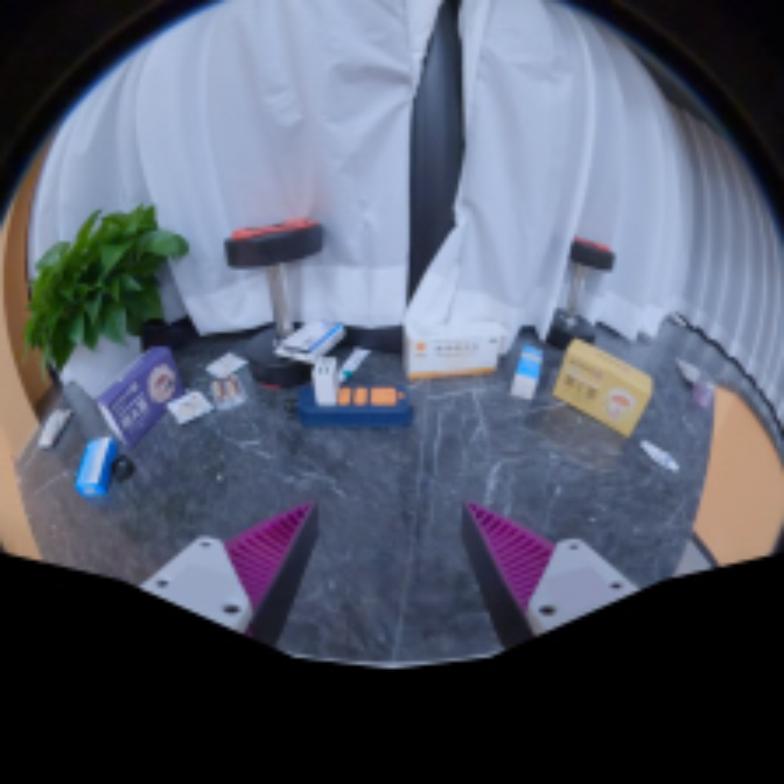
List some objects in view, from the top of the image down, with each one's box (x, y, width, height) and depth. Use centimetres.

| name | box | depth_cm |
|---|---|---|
| black red dumbbell | [224, 217, 98, 171] | 36.7 |
| black red dumbbell | [546, 238, 70, 112] | 65.3 |
| blue white small box | [276, 322, 70, 42] | 48.9 |
| white orange box | [402, 326, 102, 56] | 52.0 |
| yellow box | [553, 340, 101, 98] | 43.6 |
| blue white small box | [511, 346, 31, 53] | 48.3 |
| white small tube | [340, 350, 31, 32] | 57.9 |
| blue power strip | [298, 385, 115, 42] | 43.3 |

